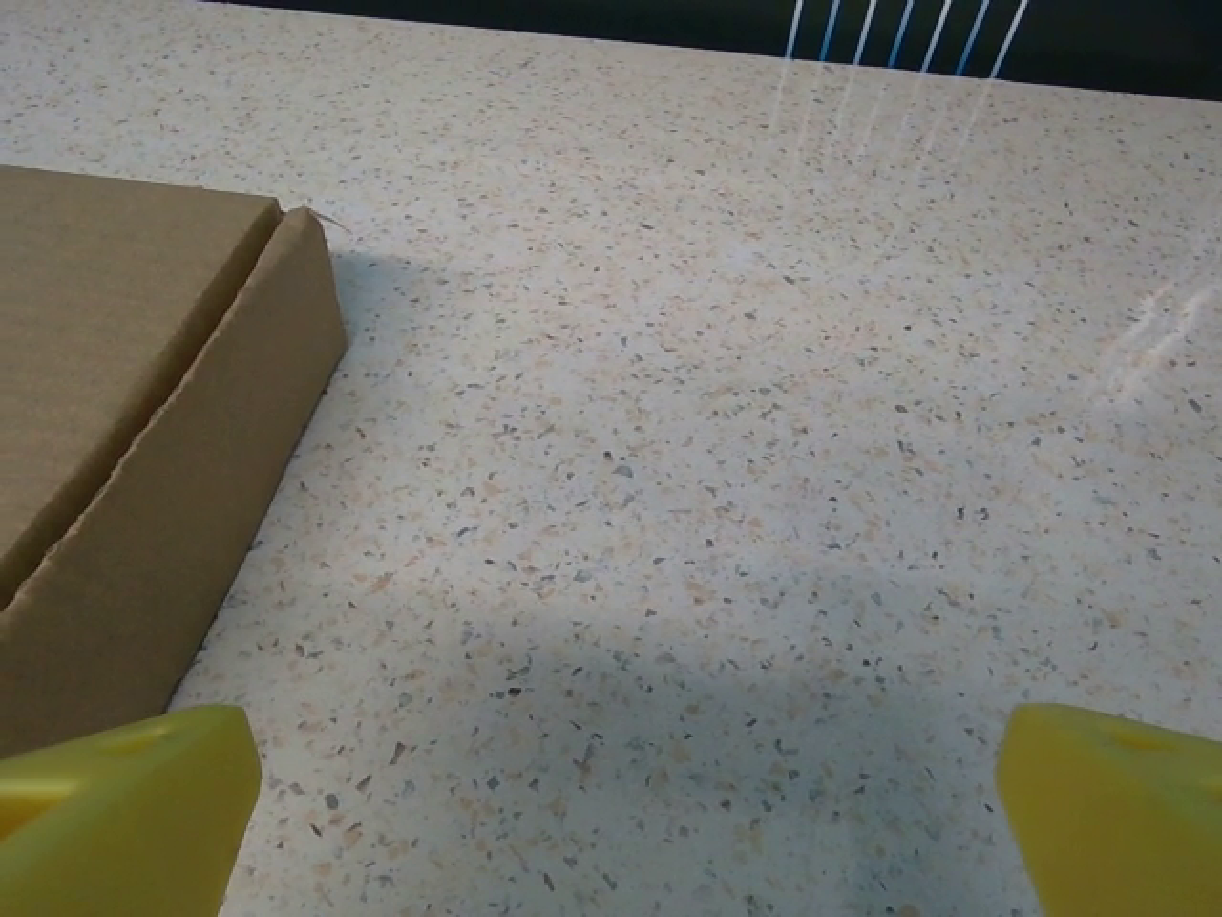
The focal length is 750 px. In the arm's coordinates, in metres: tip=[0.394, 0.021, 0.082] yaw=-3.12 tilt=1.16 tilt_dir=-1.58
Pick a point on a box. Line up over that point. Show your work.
Box: at (134, 421)
Spot straight below the gripper: (600, 872)
Gap right in the image ≈ -0.096 m
Gap up in the image ≈ 0.068 m
Image right, in the arm's axes = (cos(yaw), sin(yaw)) = (cos(-3.12), sin(-3.12)) = (-1.000, -0.022)
Image up, in the arm's axes = (-sin(yaw), cos(yaw)) = (0.022, -1.000)
Move = gap right × image right + gap up × image up = -0.096 × (-1.000, -0.022) + 0.068 × (0.022, -1.000) = (0.097, -0.066) m
Target = tip + move = (0.394, 0.021) + (0.097, -0.066) = (0.491, -0.045) m
Distance to move = √(0.097² + (-0.066)²) = 0.117 m
Lined up to begin with (within 0.02 m)? 0.117 ≥ 0.02, so no
